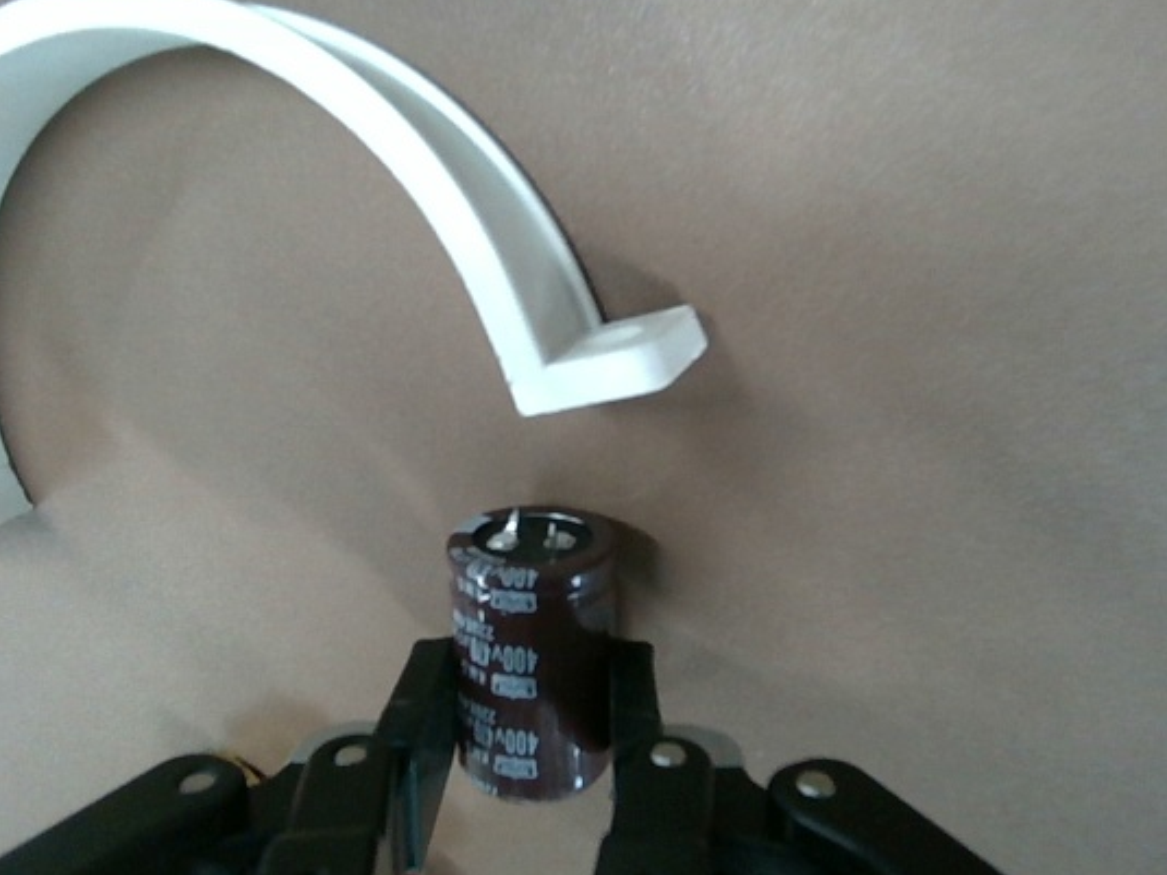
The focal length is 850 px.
How much distance separates the camera from the dark brown capacitor near column 528, row 649? In inches, please. Return JSON.
Answer:
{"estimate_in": 5.5}
Give me the depth of the curved white clamp near column 435, row 164. In inches, please. Return JSON.
Answer:
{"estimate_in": 4.9}
How far should the jaws open to grab the dark brown capacitor near column 528, row 649? In inches, please. Return JSON.
Answer:
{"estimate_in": 1.0}
I need the actual distance from the curved white clamp near column 435, row 164 to the dark brown capacitor near column 528, row 649, not the on-screen one. In inches, please. Return JSON.
Answer:
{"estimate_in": 3.1}
How long is the dark brown capacitor near column 528, row 649 at its longest point? In inches, please. Return JSON.
Answer:
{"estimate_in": 2.0}
